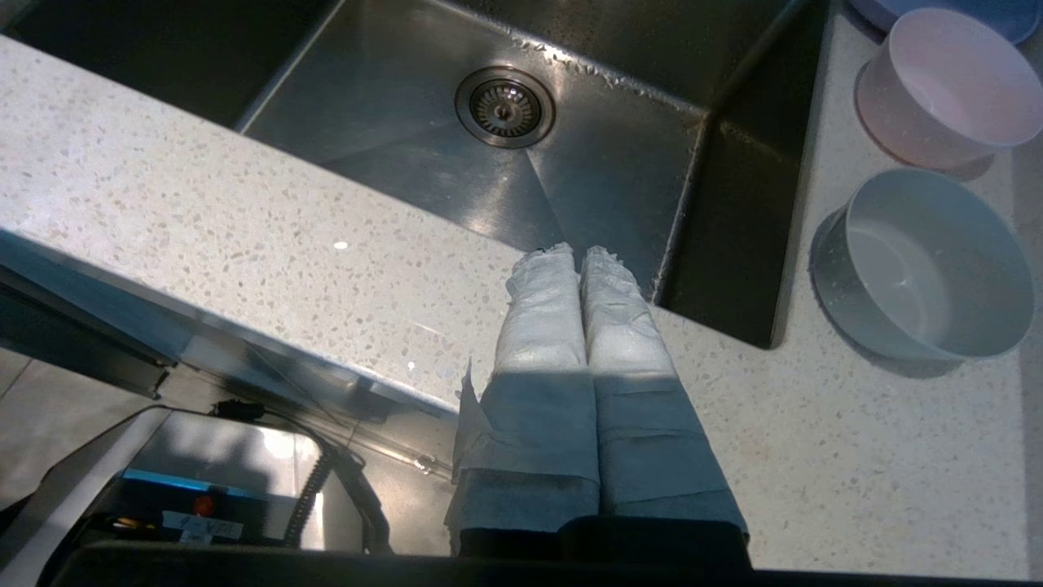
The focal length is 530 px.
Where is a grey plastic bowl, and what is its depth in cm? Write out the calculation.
Pixel: (921, 278)
Endpoints: (860, 343), (993, 211)
Span in pixels = √((993 − 860)² + (343 − 211)²) = 187 px
Real span ≈ 11.6 cm
Distance from the camera = focal length × real span ÷ span in pixels = 530 × 11.6 ÷ 187 = 32.9 cm
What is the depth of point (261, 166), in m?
0.302
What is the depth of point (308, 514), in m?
0.801
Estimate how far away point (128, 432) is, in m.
0.800
